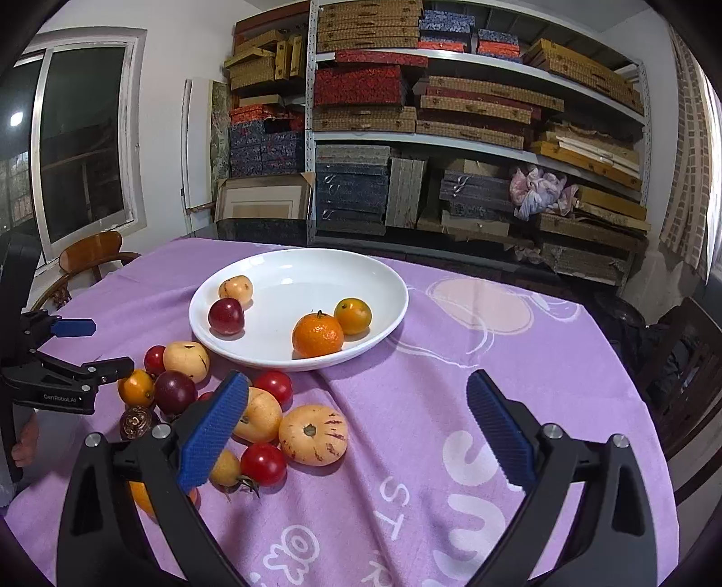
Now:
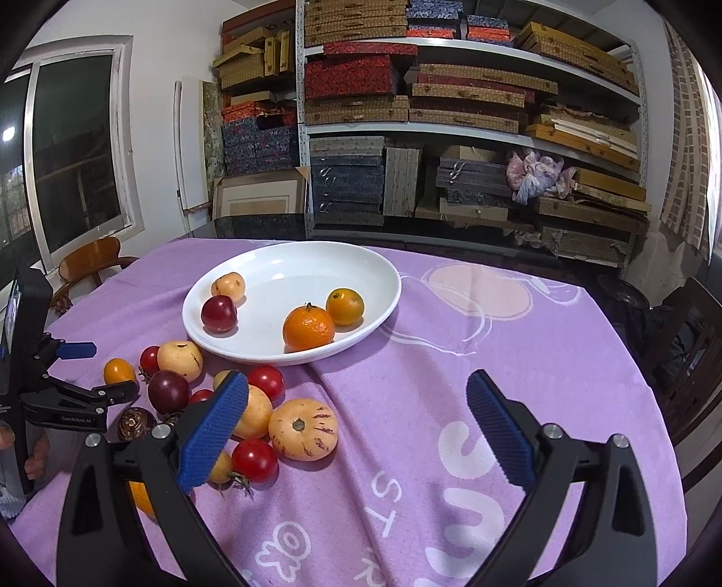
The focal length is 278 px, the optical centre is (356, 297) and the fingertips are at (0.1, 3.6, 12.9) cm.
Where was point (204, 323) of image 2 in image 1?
[211, 324]
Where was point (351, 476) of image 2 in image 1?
[360, 480]
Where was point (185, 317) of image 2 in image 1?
[192, 318]
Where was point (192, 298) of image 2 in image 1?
[199, 299]
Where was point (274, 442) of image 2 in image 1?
[284, 446]
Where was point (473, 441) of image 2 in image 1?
[476, 450]
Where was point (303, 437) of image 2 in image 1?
[314, 442]
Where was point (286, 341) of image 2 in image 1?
[296, 347]
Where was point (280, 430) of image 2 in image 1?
[291, 434]
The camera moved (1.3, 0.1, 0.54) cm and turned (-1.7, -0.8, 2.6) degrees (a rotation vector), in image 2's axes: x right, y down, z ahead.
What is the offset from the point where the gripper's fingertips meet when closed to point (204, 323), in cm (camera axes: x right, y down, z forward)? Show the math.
Match in image 1: (211, 324)
Lens distortion: too large to triangulate
Estimated depth ≈ 26.4 cm
Right of the camera ≈ -16.1 cm
Down from the camera ≈ 2.7 cm
From the fingertips = (right, down, depth) - fingertips = (-16.1, 2.7, 26.4) - (0.1, 3.6, 12.9) = (-16.2, -0.9, 13.5) cm
Would closing now pinch that exact spot? no
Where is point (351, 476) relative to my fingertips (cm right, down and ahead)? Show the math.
Match in image 1: (360, 480)
Lens distortion: too large to triangulate
Estimated depth ≈ 14.9 cm
Right of the camera ≈ -0.3 cm
Down from the camera ≈ 11.2 cm
From the fingertips = (right, down, depth) - fingertips = (-0.3, 11.2, 14.9) - (0.1, 3.6, 12.9) = (-0.4, 7.6, 2.0) cm
Would closing now pinch that exact spot? no
